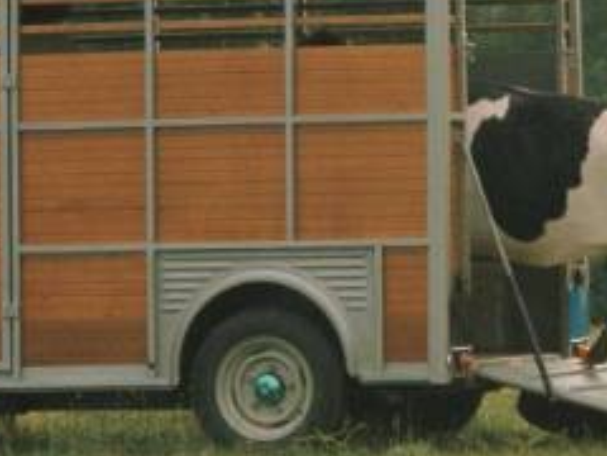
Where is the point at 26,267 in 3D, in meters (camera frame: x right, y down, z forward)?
(-1.57, 0.22, 17.58)

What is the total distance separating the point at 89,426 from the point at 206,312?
238 centimetres

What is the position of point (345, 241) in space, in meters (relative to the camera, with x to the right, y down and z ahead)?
(0.23, 0.08, 17.13)

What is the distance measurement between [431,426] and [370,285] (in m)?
1.74

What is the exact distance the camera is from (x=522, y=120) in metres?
17.8

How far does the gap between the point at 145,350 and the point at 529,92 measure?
8.88 ft

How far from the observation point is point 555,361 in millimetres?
18171

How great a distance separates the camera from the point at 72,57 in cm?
1754

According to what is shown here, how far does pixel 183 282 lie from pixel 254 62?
1.30 m

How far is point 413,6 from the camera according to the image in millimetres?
17194

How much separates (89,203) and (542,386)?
275cm

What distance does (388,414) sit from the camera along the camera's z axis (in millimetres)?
18354

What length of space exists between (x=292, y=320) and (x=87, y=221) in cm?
131

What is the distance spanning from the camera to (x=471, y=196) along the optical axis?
1764cm

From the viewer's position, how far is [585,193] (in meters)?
17.6

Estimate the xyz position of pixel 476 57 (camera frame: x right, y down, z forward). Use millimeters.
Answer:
(1080, -1064, 19289)

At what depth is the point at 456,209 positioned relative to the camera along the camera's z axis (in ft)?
57.0

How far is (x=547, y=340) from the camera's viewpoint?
61.5 ft
